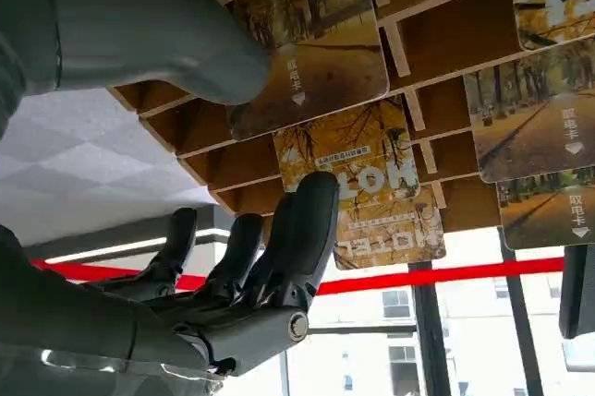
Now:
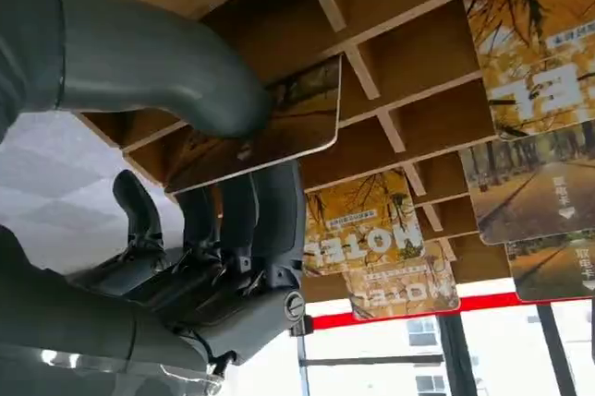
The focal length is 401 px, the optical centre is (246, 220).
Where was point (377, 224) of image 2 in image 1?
[370, 162]
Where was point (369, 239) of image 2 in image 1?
[360, 178]
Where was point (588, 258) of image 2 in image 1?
[581, 204]
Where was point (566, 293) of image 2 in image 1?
[555, 241]
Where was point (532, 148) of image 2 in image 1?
[543, 77]
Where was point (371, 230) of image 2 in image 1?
[363, 168]
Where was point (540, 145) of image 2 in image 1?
[552, 73]
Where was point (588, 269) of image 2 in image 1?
[579, 215]
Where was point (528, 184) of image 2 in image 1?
[534, 117]
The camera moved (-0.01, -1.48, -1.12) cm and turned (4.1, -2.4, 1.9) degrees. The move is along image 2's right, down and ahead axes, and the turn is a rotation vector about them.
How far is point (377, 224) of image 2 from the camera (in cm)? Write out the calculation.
Match in image 1: (370, 162)
Lens distortion: small
Without the rotation = (370, 162) rotated by (-4.1, 2.4, -1.9) degrees = (386, 186)
Parallax in y = 186 - 224 = -38 px
Pixels from centre = 186 - 220 = -34 px
Depth = (focal length * move down - pixels from centre * move ahead) / parallax = (401 * (-1.48) - (-34) * (-1.12)) / (-38) = (-593.48 - 38.08) / (-38) = -631.56 / (-38) = 16.6 cm
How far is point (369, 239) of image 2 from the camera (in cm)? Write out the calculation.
Match in image 1: (360, 178)
Lens distortion: small
Without the rotation = (360, 178) rotated by (-4.1, 2.4, -1.9) degrees = (377, 202)
Parallax in y = 202 - 239 = -37 px
Pixels from centre = 202 - 220 = -18 px
Depth = (focal length * move down - pixels from centre * move ahead) / parallax = (401 * (-1.48) - (-18) * (-1.12)) / (-37) = (-593.48 - 20.16) / (-37) = -613.64 / (-37) = 16.6 cm
